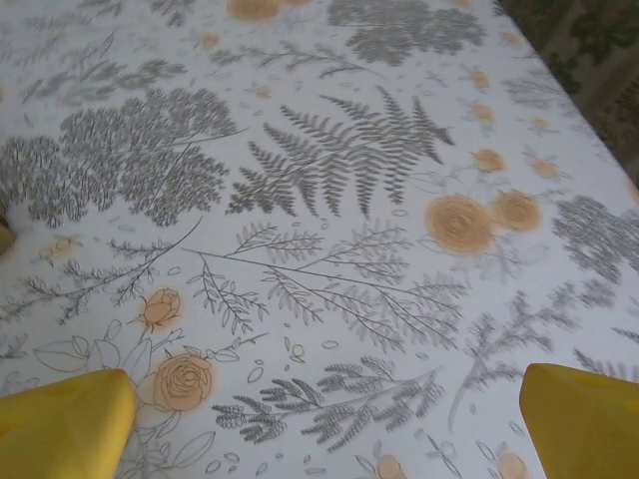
How far off is pixel (281, 422) from pixel (3, 356), in centimeters? Return JSON. Answer: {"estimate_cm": 13.6}
Pixel (346, 189) — depth, in centimeters? Return JSON. Answer: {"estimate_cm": 24.1}
Check whether pixel (179, 256) lies at a greater depth than pixel (120, 403). Return JSON. Answer: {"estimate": true}
